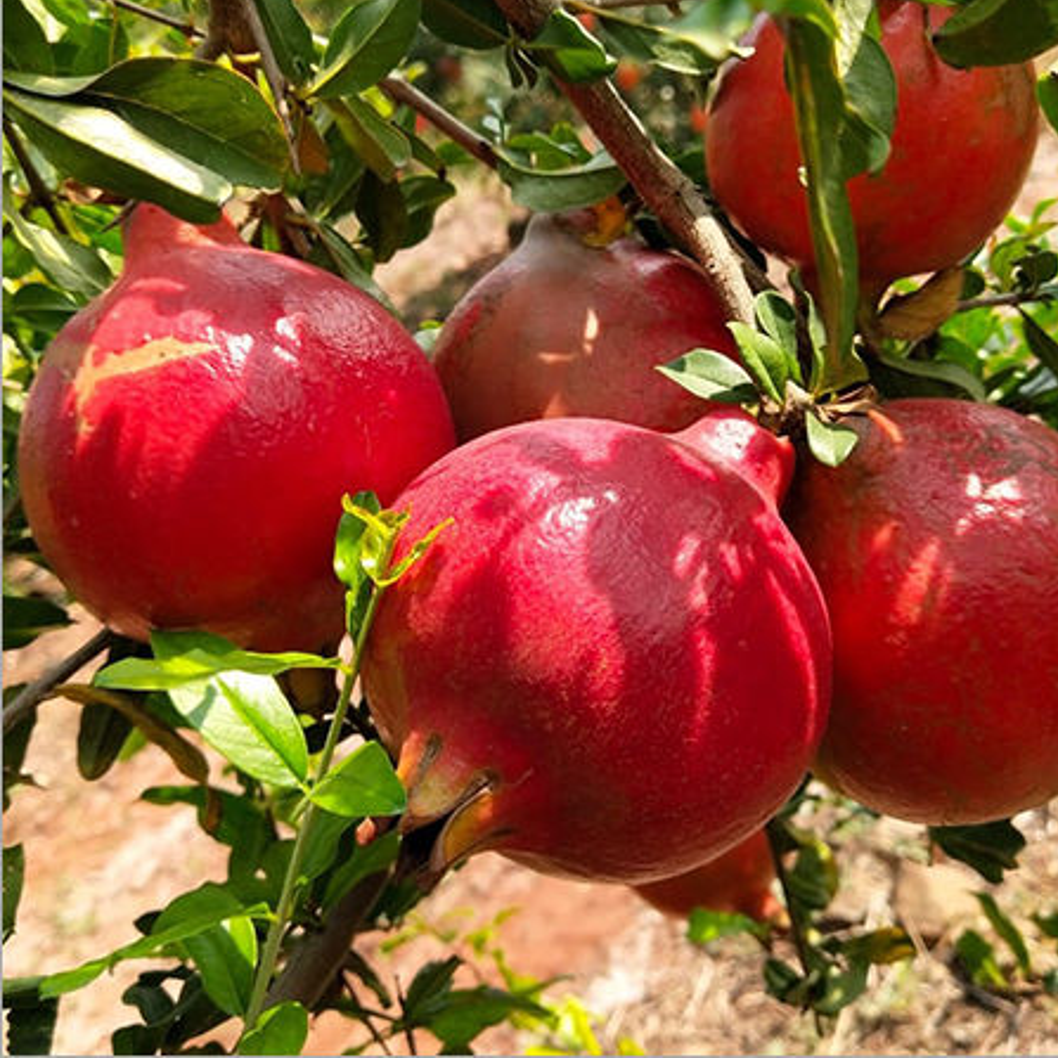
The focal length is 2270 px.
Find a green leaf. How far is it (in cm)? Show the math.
Position in the image: (197, 661)
Edge pixels: (95, 678), (337, 661)
Size in the image = √((337 − 95)² + (678 − 661)²) = 243 px
Real size ≈ 4.7 cm
Distance = focal length × real size ÷ size in the image = 2270 × 4.7 ÷ 243 = 43.9 cm
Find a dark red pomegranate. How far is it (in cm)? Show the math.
Position in the image: (604, 644)
Edge pixels: (505, 853), (708, 417)
Size in the image = √((708 − 505)² + (853 − 417)²) = 481 px
Real size ≈ 9.3 cm
Distance = focal length × real size ÷ size in the image = 2270 × 9.3 ÷ 481 = 43.9 cm
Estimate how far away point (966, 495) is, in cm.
49.3
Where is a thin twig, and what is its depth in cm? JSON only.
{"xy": [1037, 299], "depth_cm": 61.4}
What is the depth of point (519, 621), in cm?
43.4
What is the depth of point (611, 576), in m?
0.436
